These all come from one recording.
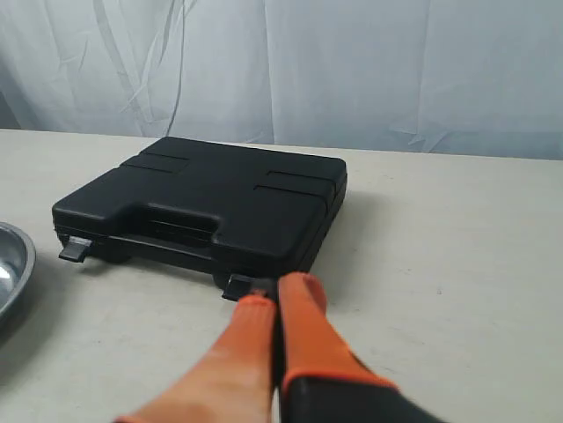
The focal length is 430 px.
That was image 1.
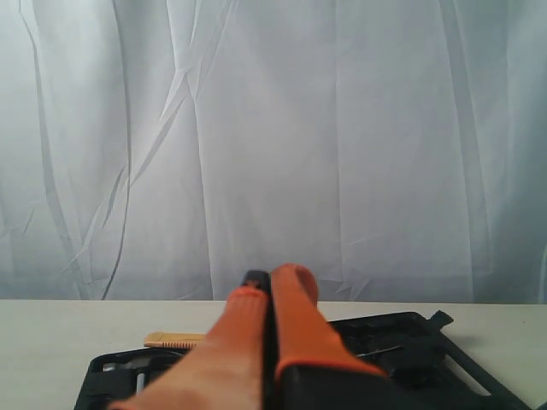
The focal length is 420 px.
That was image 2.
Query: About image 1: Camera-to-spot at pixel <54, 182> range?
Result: 24.4 inches
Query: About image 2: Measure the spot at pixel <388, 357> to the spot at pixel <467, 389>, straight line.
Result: 3.4 inches
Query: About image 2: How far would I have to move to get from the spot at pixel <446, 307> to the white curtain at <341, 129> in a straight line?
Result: 13.2 inches
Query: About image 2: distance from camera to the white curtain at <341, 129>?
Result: 28.6 inches
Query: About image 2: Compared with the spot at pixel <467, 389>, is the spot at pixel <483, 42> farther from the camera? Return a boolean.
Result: true
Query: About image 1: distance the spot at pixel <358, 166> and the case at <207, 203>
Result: 10.6 inches
